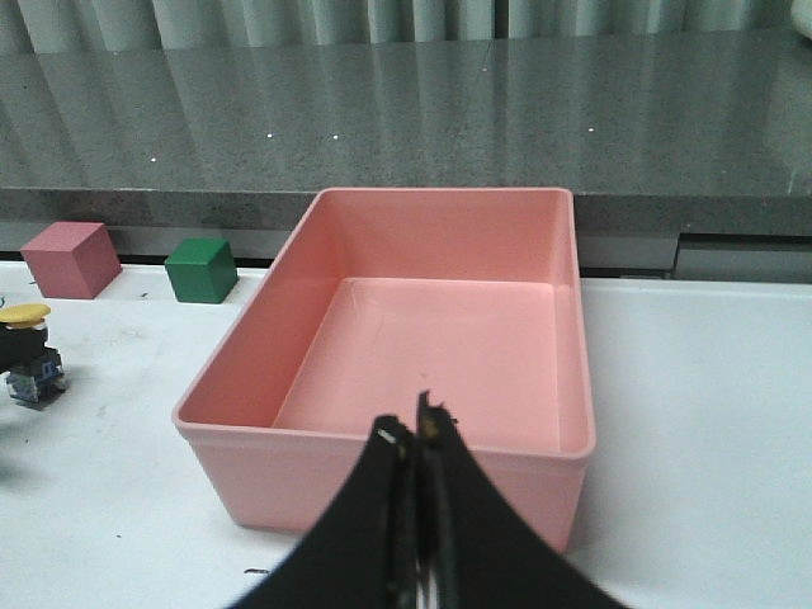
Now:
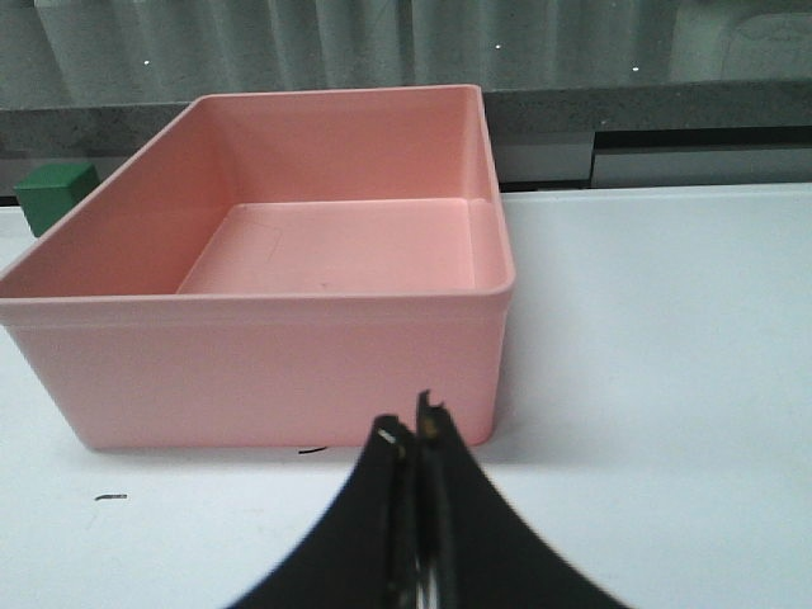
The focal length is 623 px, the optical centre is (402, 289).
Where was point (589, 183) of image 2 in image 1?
[672, 273]
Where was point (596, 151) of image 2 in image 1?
[681, 245]
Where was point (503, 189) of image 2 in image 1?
[586, 276]
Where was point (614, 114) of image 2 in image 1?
[700, 218]
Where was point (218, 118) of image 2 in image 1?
[337, 209]
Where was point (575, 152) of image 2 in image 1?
[660, 246]
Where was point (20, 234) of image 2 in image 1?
[165, 296]
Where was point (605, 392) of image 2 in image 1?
[671, 513]
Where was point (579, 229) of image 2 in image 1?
[658, 327]
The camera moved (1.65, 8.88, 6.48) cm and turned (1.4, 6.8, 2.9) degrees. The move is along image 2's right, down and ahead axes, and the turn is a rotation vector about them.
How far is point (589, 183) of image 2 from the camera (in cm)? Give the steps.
In image 1: (672, 273)
Lens distortion: small
Without the rotation = (672, 273) rotated by (-1.4, -6.8, -2.9) degrees = (587, 277)
Parallax in y = 277 − 183 = 94 px
Pixels from centre = 277 − 289 = -12 px
Depth = (focal length × move down − pixels from centre × move ahead) ÷ parallax = (623 × 8.88 − (-12) × 6.48) ÷ 94 = (5532.24 − (-77.76)) ÷ 94 = 5610 ÷ 94 = 59.7 cm
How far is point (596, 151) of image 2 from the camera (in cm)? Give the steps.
In image 1: (681, 245)
Lens distortion: small
Without the rotation = (681, 245) rotated by (-1.4, -6.8, -2.9) degrees = (594, 250)
Parallax in y = 250 − 151 = 99 px
Pixels from centre = 250 − 289 = -39 px
Depth = (focal length × move down − pixels from centre × move ahead) ÷ parallax = (623 × 8.88 − (-39) × 6.48) ÷ 99 = (5532.24 − (-252.72)) ÷ 99 = 5784.96 ÷ 99 = 58.4 cm
